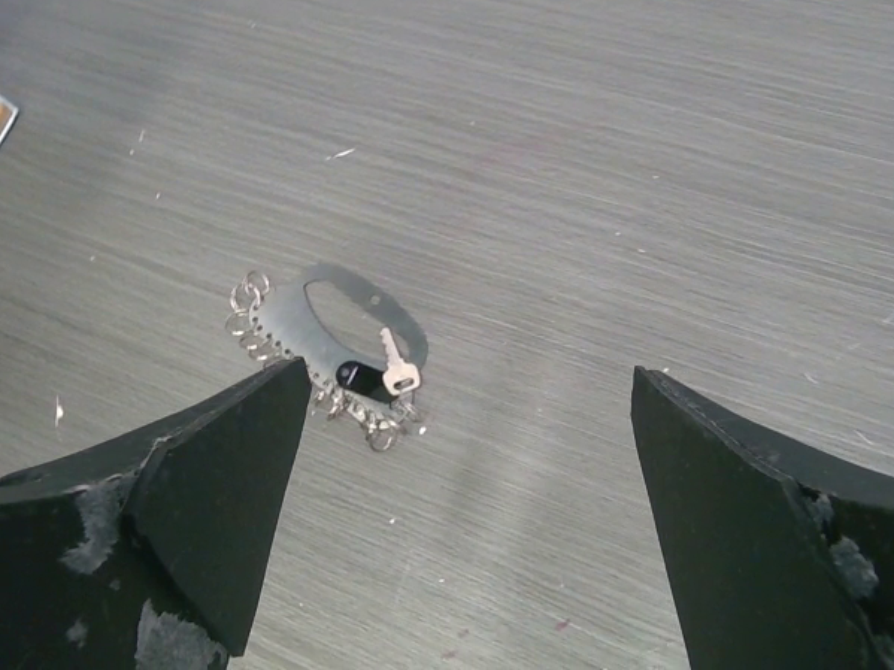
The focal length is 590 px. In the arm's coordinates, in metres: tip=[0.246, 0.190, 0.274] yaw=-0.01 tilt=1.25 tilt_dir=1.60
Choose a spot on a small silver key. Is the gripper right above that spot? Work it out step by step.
Small silver key: at (403, 378)
Spot straight below the gripper: (523, 478)
Gap right in the image ~ -0.083 m
Gap up in the image ~ 0.069 m
Image right, in the arm's axes = (cos(yaw), sin(yaw)) = (cos(-0.01), sin(-0.01)) = (1.000, -0.010)
Image up, in the arm's axes = (-sin(yaw), cos(yaw)) = (0.010, 1.000)
Move = gap right * image right + gap up * image up = -0.083 * (1.000, -0.010) + 0.069 * (0.010, 1.000) = (-0.082, 0.070) m
New position = tip + move = (0.246, 0.190) + (-0.082, 0.070) = (0.164, 0.260) m
Distance to move = sqrt((-0.082)**2 + 0.070**2) = 0.108 m
Lined up (within 0.02 m)? 0.108 >= 0.02, so no
